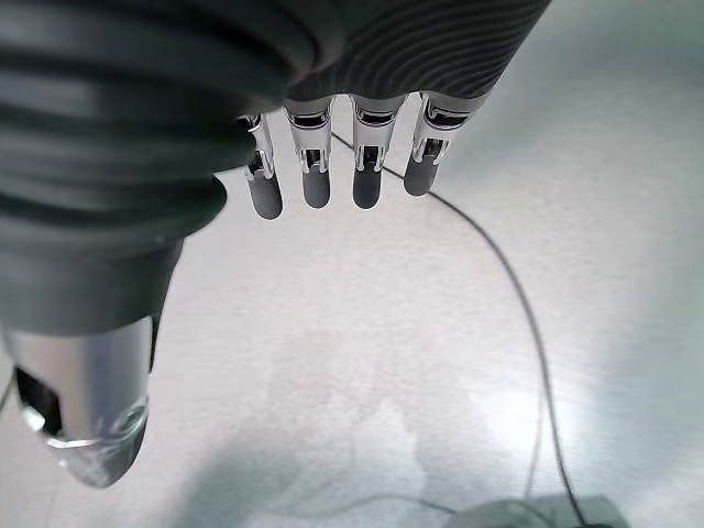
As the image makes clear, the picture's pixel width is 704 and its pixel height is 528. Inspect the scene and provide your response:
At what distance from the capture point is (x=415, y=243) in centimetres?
57.8

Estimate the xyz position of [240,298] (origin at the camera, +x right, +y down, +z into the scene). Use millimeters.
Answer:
(-163, 33, 601)

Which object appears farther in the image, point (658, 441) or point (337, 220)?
point (337, 220)

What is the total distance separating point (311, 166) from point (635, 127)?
0.669 meters

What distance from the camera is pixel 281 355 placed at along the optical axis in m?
0.549

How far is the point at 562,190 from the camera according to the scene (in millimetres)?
552

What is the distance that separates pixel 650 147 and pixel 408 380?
0.526 metres

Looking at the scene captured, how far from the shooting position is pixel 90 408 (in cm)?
6.1

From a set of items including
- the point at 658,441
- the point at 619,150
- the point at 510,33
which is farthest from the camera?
the point at 619,150

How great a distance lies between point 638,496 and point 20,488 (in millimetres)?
881

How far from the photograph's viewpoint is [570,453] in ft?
1.410

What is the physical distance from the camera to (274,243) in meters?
0.634

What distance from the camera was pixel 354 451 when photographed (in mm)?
478

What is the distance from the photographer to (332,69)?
0.238 ft

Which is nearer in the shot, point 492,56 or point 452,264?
point 492,56

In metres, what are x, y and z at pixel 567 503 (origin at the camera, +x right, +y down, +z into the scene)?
(0.276, 0.266, 0.412)

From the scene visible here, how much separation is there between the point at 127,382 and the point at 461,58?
0.094m

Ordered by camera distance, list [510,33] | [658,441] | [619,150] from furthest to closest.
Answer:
[619,150], [658,441], [510,33]

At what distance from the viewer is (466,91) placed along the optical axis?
3.55 inches

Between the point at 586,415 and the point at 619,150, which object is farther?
the point at 619,150

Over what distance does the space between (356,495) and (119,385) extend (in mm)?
481

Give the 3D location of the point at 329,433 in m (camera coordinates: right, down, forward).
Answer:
(-0.008, 0.219, 0.493)

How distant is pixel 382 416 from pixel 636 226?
0.461 metres
